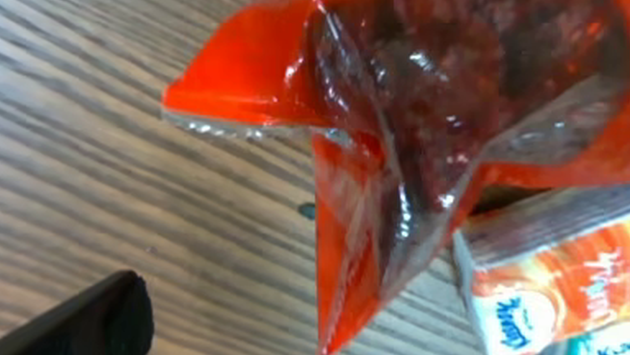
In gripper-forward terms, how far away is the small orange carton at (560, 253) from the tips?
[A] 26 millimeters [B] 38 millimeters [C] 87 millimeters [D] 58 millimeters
D
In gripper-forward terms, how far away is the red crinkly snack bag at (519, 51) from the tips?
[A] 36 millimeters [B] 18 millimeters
A
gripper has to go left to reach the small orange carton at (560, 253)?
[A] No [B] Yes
A
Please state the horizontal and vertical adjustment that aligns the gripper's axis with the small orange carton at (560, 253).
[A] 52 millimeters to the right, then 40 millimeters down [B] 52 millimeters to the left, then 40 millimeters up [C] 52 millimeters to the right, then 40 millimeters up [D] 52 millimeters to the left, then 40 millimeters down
A
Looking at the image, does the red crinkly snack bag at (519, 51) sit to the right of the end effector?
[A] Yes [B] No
A
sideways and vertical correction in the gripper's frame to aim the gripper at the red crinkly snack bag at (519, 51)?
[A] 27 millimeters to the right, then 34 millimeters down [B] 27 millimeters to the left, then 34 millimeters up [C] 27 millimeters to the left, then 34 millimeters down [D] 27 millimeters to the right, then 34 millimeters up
D
